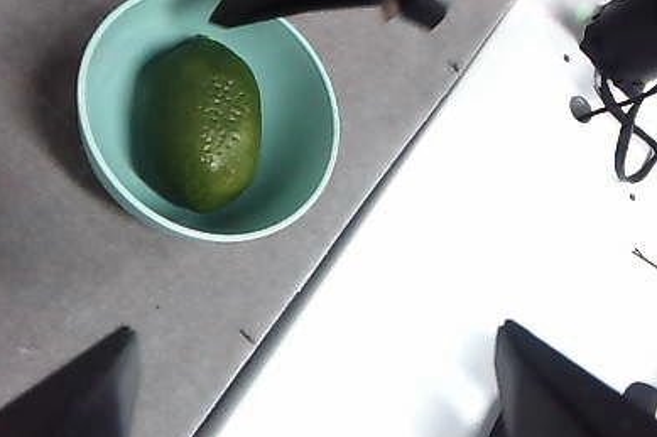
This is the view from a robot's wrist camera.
Q: How far left/right, up/down and in/out from the fingertips is the teal bowl at (x=156, y=21)?
A: Head 7.8 cm left, 0.7 cm up and 25.6 cm forward.
